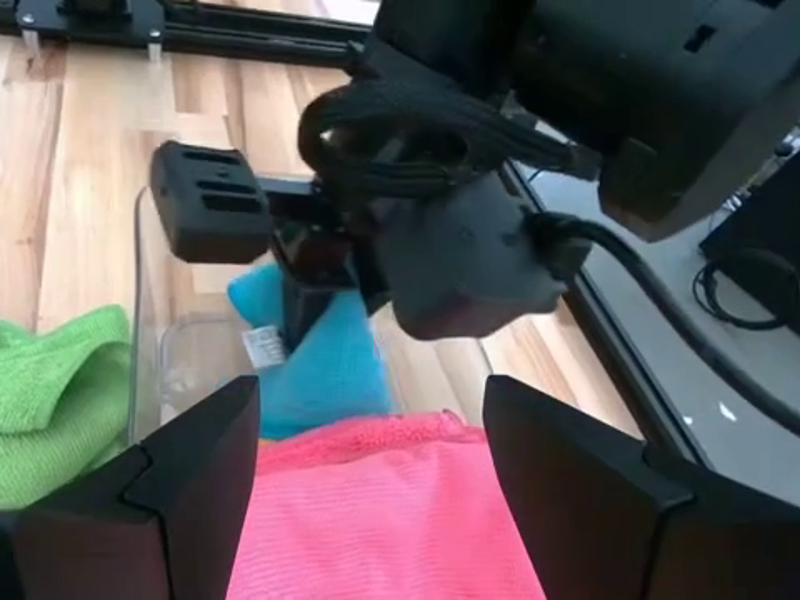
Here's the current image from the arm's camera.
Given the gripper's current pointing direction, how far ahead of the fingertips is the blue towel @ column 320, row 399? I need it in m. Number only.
0.131
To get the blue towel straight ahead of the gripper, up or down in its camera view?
down
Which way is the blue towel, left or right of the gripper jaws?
left
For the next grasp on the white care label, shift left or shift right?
left
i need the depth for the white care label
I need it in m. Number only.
0.273
